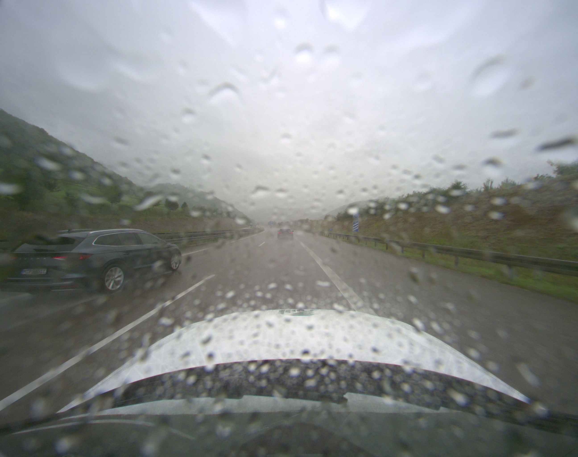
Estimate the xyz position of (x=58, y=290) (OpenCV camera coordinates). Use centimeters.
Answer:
(-443, 118, 409)

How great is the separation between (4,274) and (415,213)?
2861cm

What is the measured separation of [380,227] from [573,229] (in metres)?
19.3

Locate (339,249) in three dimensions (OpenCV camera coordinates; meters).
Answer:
(5.47, 2.59, 25.41)

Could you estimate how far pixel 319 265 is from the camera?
348 inches

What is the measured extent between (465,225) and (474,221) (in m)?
0.53

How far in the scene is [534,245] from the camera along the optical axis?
9089 mm

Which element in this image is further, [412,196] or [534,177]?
[412,196]

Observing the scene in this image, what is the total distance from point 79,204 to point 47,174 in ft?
19.0

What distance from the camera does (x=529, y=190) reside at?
14.2 meters

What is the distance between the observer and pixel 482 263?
371 inches

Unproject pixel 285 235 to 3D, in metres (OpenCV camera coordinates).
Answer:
(-0.86, 0.86, 23.38)

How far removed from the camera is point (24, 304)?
11.8 feet

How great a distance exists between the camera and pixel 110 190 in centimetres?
4909

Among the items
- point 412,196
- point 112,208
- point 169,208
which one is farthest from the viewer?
point 169,208

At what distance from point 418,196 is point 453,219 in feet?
35.3

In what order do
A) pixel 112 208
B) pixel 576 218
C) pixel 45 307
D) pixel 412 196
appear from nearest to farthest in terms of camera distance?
pixel 45 307 < pixel 576 218 < pixel 412 196 < pixel 112 208

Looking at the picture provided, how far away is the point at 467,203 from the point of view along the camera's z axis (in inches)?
725

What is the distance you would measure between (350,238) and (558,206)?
1600 cm

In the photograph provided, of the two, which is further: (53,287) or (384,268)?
(384,268)

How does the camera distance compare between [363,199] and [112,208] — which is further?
[112,208]

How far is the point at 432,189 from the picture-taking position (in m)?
24.5

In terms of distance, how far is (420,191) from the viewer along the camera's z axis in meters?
26.5
